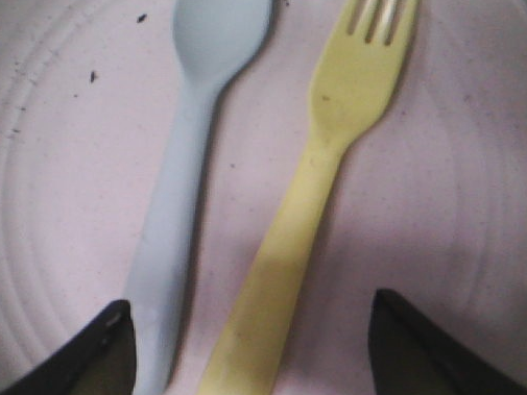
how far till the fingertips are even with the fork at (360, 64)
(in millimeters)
62 millimeters.
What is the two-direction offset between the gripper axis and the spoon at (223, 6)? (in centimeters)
1.2 centimeters left / 6.9 centimeters up.
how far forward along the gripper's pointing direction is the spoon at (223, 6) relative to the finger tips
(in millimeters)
74 millimeters.
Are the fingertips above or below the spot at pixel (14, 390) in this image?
Above.
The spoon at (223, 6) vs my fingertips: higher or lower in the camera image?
Higher.
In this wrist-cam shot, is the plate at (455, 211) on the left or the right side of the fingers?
Right.
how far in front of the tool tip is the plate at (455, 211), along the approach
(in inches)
1.7 inches.
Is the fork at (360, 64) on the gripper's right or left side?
Right.
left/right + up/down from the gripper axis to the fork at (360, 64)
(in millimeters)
30 millimeters right / 53 millimeters up.
